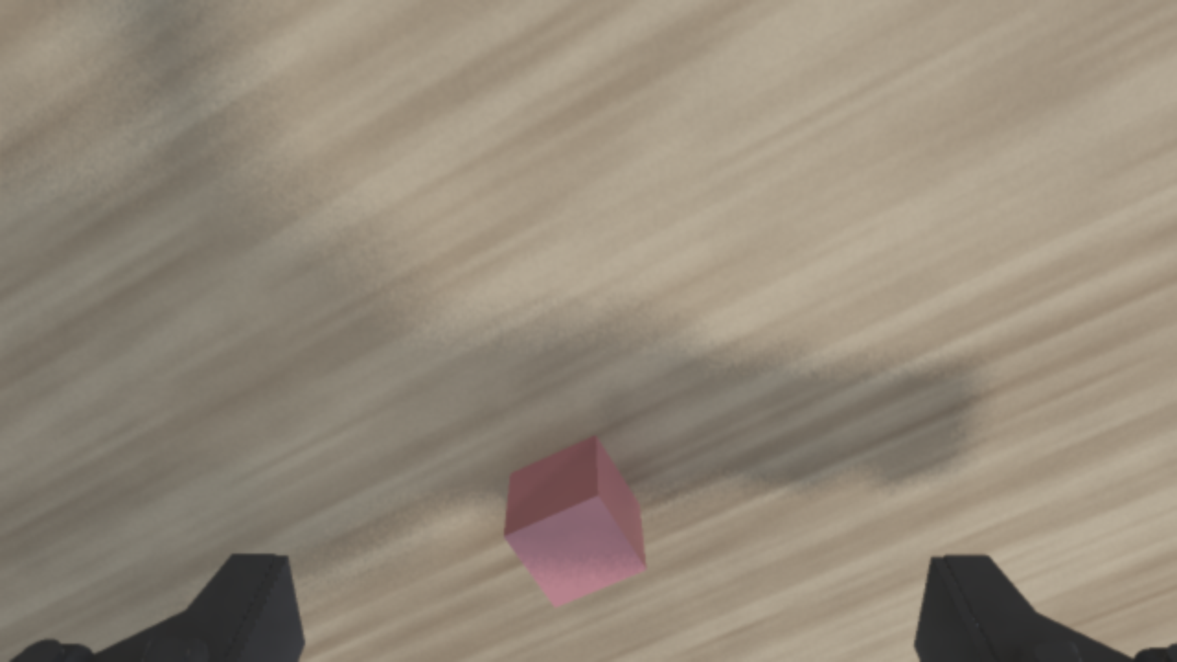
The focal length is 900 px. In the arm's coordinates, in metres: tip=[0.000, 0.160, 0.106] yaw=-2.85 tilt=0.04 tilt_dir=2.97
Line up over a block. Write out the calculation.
Block: at (574, 523)
Spot straight below the gripper: (603, 509)
Error right in the image ≈ -0.005 m
Error up in the image ≈ -0.003 m
Image right, in the arm's axes = (cos(yaw), sin(yaw)) = (cos(-2.85), sin(-2.85)) = (-0.958, -0.287)
Image up, in the arm's axes = (-sin(yaw), cos(yaw)) = (0.287, -0.958)
Move = error right × image right + error up × image up = -0.005 × (-0.958, -0.287) + (-0.003) × (0.287, -0.958) = (0.004, 0.004) m
Goal = tip + move = (0.000, 0.160) + (0.004, 0.004) = (0.004, 0.164) m
Length of the move = √(0.004² + 0.004²) = 0.006 m
Lined up already (within 0.02 m)? 0.006 < 0.02, so yes
